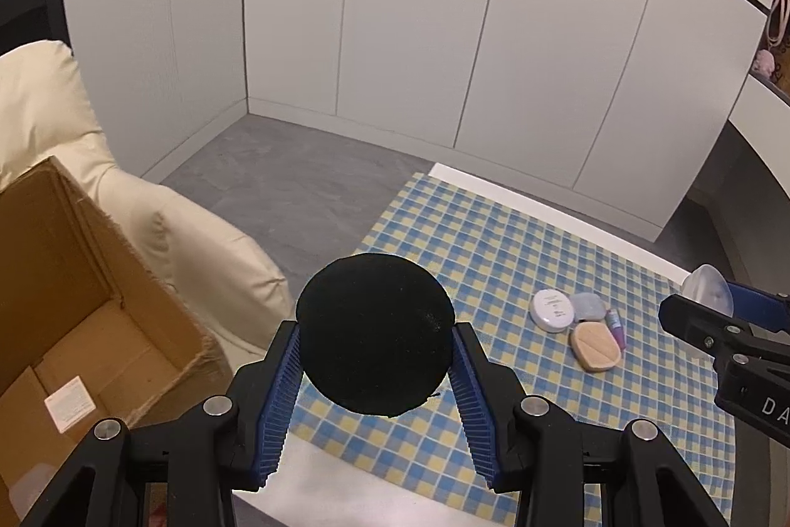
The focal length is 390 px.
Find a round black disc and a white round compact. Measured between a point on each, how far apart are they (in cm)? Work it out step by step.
Round black disc: pixel (377, 319), depth ~ 11.8 cm
White round compact: pixel (551, 308), depth ~ 41.1 cm
Gap across the image ~ 21.6 cm
Depth gap = 41.1 - 11.8 = 29.3 cm
Total distance = sqrt(gap across the image**2 + depth gap**2) = sqrt(21.6**2 + 29.3**2) = 36.4 cm
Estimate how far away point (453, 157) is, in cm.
138.8
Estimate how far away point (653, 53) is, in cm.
84.4
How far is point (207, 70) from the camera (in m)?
1.233
